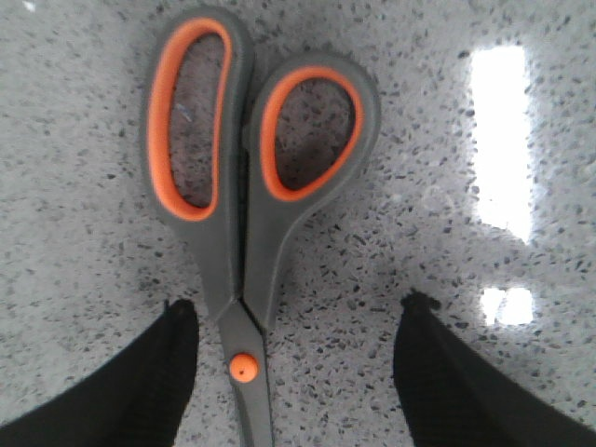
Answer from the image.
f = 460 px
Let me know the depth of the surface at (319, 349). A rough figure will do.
0.16 m.
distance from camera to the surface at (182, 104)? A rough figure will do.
0.16 m.
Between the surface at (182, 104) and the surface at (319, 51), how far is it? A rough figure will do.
0.05 m.
